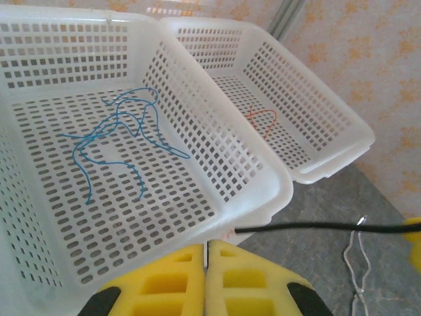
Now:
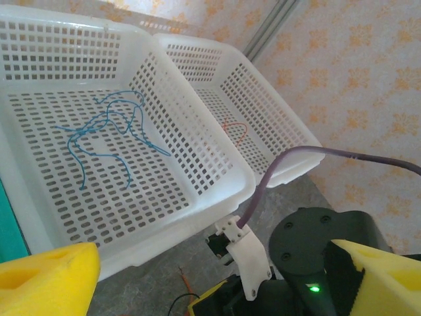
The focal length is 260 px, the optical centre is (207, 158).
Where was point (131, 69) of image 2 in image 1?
[143, 64]
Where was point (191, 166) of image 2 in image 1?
[215, 168]
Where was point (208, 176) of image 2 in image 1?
[234, 180]
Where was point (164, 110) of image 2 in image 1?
[180, 106]
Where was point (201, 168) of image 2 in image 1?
[226, 170]
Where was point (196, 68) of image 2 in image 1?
[214, 54]
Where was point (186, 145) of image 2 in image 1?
[207, 144]
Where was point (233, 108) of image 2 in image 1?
[260, 94]
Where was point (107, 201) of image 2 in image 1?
[117, 216]
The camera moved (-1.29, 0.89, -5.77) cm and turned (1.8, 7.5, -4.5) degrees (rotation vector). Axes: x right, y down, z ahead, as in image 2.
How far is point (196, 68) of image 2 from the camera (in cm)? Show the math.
In image 1: (214, 54)
Lens distortion: small
Without the rotation = (214, 54) rotated by (-1.8, -7.5, 4.5) degrees = (188, 63)
Shift in x = 188 - 196 = -8 px, too small to triangulate
Depth ≈ 58.9 cm
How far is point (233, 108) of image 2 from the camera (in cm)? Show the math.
In image 1: (260, 94)
Lens distortion: small
Without the rotation = (260, 94) rotated by (-1.8, -7.5, 4.5) degrees = (229, 107)
Shift in x = 229 - 233 = -4 px, too small to triangulate
Depth ≈ 63.8 cm
